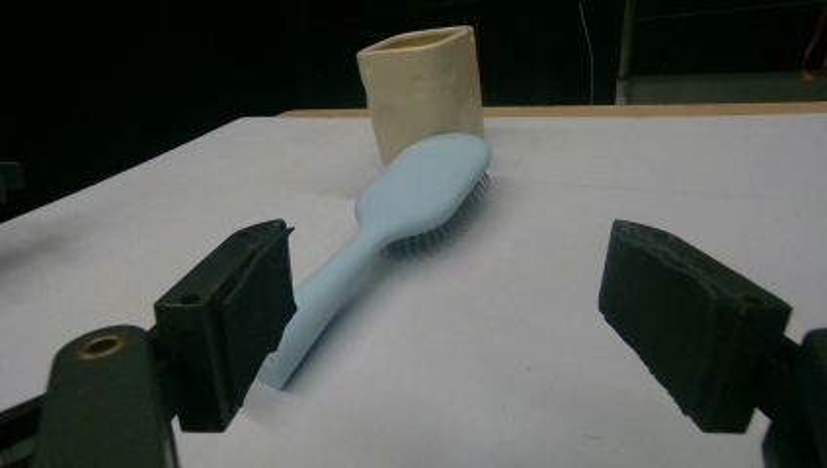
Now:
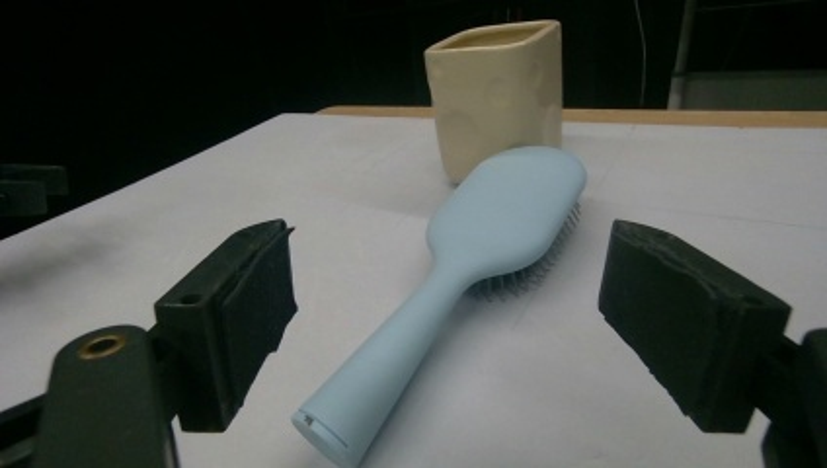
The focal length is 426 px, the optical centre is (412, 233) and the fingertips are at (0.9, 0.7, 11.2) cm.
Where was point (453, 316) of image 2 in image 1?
[374, 272]
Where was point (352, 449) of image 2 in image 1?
[280, 366]
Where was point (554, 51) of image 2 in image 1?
[468, 52]
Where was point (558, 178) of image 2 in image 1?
[467, 156]
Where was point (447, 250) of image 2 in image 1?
[370, 218]
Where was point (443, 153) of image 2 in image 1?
[379, 143]
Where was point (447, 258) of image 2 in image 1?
[369, 224]
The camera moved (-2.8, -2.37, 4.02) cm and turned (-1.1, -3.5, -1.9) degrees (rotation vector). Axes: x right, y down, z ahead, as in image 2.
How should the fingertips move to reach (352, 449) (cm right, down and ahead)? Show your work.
Match in image 1: (280, 366)
Lens distortion: small
Corrected for the turn = (280, 366) rotated by (1.1, 3.5, 1.9) degrees = (305, 351)
Parallax in y = 351 - 449 = -98 px
Pixels from centre = 351 - 233 = 118 px
Depth = (focal length * move down - pixels from centre * move ahead) / parallax = (426 * (-2.37) - 118 * 4.02) / (-98) = (-1009.62 - 474.36) / (-98) = -1483.98 / (-98) = 15.1 cm
Right of the camera = (x - centre x) * depth / focal length = (352 - 412) * 15.1 / 426 = -2.1 cm
Down from the camera = (y - centre y) * depth / focal length = (449 - 233) * 15.1 / 426 = 7.7 cm
Offset = (right, down, depth) - fingertips = (-2.1, 7.7, 15.1) - (0.9, 0.7, 11.2) = (-3.0, 7.0, 3.9) cm
Would the fingertips close on that exact spot? no
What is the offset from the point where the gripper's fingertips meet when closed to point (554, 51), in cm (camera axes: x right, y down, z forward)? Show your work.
Match in image 1: (468, 52)
Lens distortion: small
Corrected for the turn = (468, 52) rotated by (1.1, 3.5, 1.9) degrees = (502, 43)
Parallax in x = 502 - 554 = -52 px
Pixels from centre = 502 - 412 = 90 px
Depth = (focal length * move right - pixels from centre * move ahead) / parallax = (426 * (-2.8) - 90 * 4.02) / (-52) = (-1192.8 - 361.8) / (-52) = -1554.6 / (-52) = 29.9 cm
Right of the camera: about 10.0 cm
Down from the camera: about -12.9 cm
Offset = (right, down, depth) - fingertips = (10.0, -12.9, 29.9) - (0.9, 0.7, 11.2) = (9.1, -13.6, 18.7) cm
Would the fingertips close on that exact spot? no
